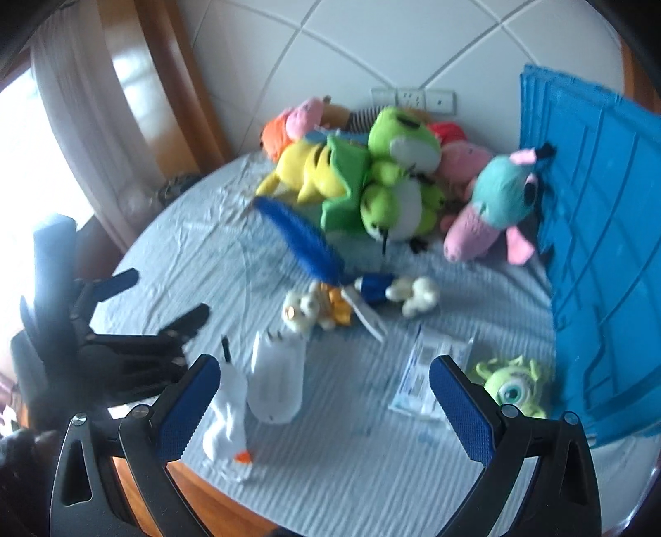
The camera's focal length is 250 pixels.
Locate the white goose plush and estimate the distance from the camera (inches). (227,413), 9 inches
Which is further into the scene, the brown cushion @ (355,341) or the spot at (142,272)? No brown cushion in view, so I can't say.
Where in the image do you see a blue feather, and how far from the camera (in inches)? (298,239), 16 inches
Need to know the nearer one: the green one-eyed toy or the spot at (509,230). the green one-eyed toy
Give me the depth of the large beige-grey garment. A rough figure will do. I can't tell, because I don't see any large beige-grey garment.
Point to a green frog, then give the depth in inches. (397,173), 12 inches
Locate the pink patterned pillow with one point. I don't see any pink patterned pillow in this image.
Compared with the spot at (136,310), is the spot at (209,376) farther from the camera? no
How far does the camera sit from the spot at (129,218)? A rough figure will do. Around 48 inches.
